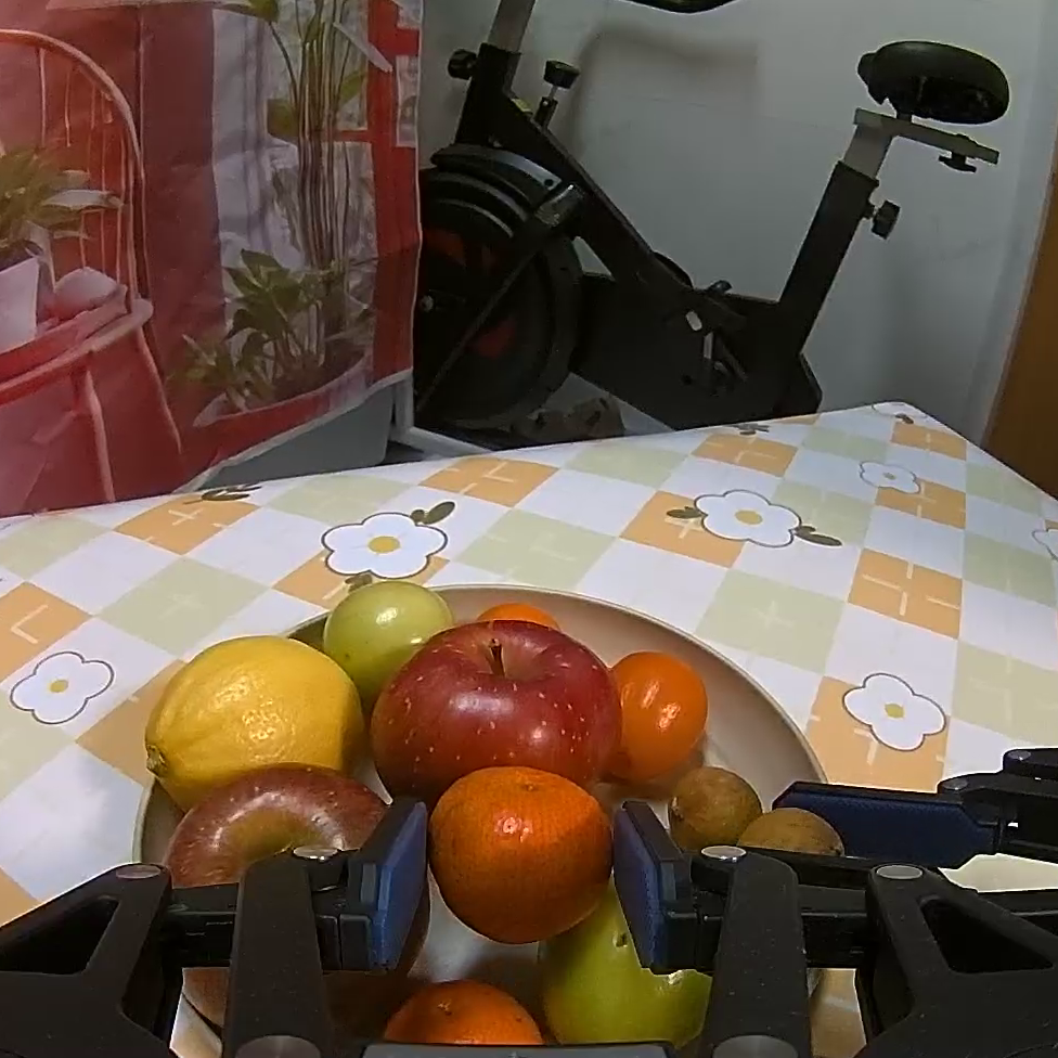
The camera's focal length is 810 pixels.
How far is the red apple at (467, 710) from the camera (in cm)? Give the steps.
Physical span ≈ 6.5 cm
Edges: (371, 720), (616, 696)
Span in the image = √((616 − 371)² + (720 − 696)²) = 246 px
Depth = focal length × physical span / span in the image = 810 × 6.5 / 246 = 21.4 cm
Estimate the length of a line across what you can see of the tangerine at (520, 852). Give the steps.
Physical span ≈ 3.5 cm
Edges: (520, 768), (520, 943)
Span in the image = 943 − 768 = 175 px
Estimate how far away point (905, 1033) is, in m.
0.059
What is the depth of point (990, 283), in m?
1.098
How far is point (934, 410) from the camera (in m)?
1.267
